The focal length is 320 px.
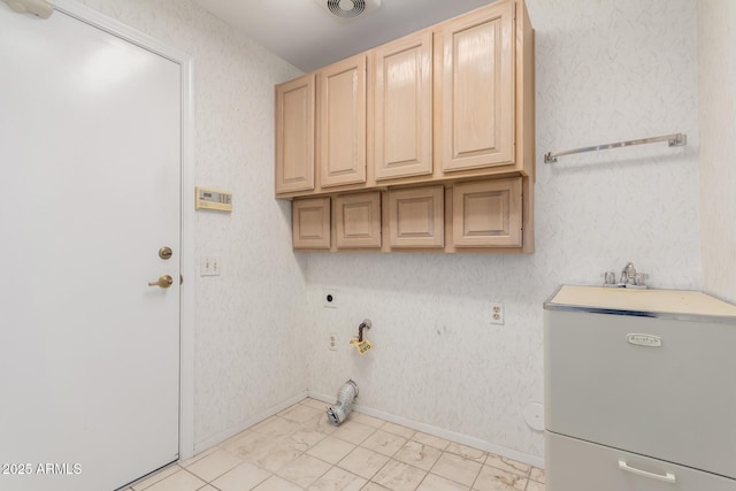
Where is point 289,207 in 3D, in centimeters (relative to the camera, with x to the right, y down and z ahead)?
(-61, -29, 246)

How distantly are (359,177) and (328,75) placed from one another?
2.40 feet

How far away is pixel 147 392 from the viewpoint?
162 cm

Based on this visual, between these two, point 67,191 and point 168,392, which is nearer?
point 67,191

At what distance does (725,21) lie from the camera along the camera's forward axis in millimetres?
1091

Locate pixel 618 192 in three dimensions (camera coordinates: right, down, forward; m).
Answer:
(1.20, -0.25, 1.52)

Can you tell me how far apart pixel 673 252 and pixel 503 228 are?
0.72m

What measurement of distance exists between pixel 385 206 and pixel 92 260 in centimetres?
151

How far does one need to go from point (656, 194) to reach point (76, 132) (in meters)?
2.61

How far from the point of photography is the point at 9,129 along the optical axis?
48.3 inches

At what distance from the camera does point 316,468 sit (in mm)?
1690

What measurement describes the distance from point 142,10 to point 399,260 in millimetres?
1951

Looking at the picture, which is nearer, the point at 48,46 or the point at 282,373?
the point at 48,46

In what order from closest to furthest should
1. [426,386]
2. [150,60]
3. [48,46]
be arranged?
[48,46] → [150,60] → [426,386]

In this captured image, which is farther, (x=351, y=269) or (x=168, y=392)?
(x=351, y=269)

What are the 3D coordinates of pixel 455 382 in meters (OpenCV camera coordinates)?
(0.54, 0.84, 1.94)

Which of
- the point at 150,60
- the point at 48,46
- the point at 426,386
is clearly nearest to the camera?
the point at 48,46

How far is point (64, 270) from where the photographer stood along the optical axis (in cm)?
136

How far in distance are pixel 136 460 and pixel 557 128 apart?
272 cm

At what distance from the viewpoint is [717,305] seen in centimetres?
103

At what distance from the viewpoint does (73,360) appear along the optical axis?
4.52ft

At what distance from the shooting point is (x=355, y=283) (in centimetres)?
235

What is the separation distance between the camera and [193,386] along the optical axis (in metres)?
1.81
